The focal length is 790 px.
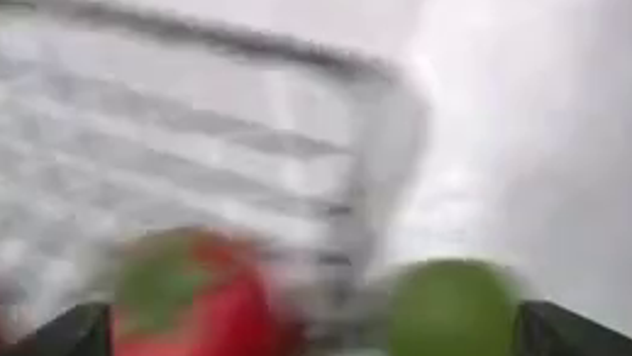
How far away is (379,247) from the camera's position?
1.022ft

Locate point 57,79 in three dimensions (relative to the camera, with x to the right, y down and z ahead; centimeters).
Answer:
(-13.2, -5.0, 39.2)

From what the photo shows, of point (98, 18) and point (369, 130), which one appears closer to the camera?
point (369, 130)

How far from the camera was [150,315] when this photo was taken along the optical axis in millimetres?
241

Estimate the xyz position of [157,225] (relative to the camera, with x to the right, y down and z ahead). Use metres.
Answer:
(-0.068, 0.020, 0.334)

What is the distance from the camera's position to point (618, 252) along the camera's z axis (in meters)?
0.295

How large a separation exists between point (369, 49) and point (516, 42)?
63 mm

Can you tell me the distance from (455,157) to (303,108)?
71mm

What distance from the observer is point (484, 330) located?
245mm

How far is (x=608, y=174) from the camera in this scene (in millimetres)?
312

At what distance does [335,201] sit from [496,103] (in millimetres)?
79

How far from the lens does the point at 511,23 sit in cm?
35.9

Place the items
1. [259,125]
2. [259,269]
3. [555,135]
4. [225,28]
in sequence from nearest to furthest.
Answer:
1. [259,269]
2. [555,135]
3. [259,125]
4. [225,28]

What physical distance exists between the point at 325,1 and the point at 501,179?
129 millimetres

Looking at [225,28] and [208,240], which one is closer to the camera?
[208,240]

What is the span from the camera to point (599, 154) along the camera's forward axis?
31.7cm

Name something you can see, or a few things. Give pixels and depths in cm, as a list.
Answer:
- red fruit [193,320]: 23.7 cm

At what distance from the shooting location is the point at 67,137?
370mm
